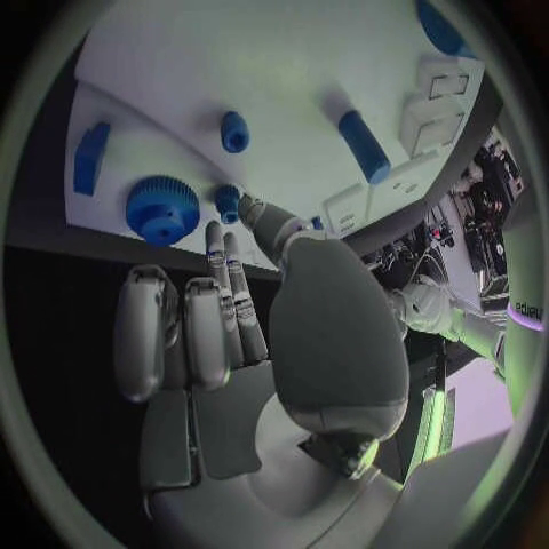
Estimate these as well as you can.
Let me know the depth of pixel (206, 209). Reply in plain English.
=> Close to 5.1 inches.
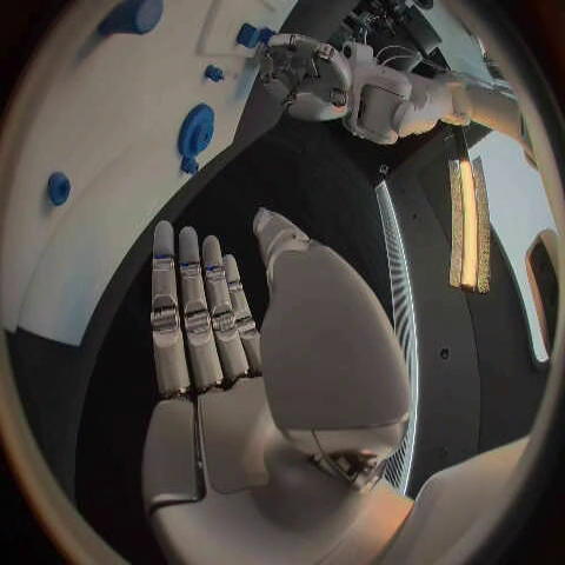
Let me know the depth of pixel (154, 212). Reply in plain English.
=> Close to 6.7 inches.
